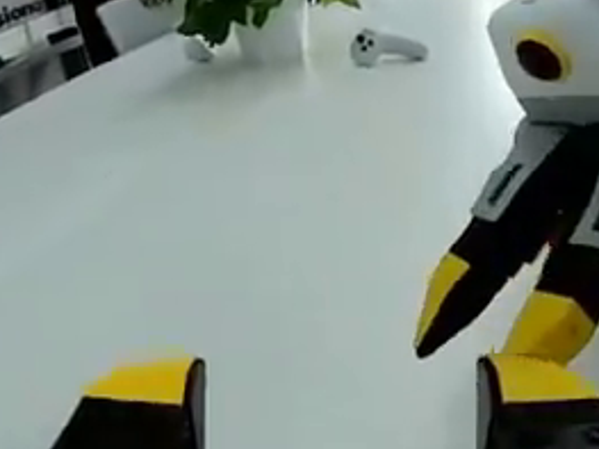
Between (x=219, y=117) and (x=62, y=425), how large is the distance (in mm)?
488

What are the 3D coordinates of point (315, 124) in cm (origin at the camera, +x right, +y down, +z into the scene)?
(1.9, -12.5, 59.4)

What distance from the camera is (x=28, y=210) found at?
1.736 ft

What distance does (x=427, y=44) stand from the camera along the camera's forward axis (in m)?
0.81

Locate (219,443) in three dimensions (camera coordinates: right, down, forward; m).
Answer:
(-0.048, 0.127, 0.255)

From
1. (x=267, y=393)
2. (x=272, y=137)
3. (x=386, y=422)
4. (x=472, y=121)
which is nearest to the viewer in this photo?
(x=386, y=422)

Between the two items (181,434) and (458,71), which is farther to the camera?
(458,71)

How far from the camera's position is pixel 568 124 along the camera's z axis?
199 mm

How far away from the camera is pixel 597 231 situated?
0.527 ft

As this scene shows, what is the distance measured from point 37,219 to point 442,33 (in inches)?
30.80

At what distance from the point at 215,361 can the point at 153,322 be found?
2.66 inches

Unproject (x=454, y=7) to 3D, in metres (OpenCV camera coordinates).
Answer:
(0.370, -0.517, 1.032)

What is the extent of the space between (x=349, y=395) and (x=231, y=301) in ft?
0.40

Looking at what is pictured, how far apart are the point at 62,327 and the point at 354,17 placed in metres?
0.99

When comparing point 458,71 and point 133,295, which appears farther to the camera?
point 458,71

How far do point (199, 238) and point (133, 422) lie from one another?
349 millimetres

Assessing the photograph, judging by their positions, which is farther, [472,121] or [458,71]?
[458,71]

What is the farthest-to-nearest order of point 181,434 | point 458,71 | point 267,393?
point 458,71 → point 267,393 → point 181,434

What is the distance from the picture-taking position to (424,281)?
1.096ft

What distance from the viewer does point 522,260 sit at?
0.22 meters

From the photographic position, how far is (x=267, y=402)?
0.28 m

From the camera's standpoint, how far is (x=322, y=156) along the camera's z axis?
51.8 cm

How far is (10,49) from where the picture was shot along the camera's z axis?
6.582 feet
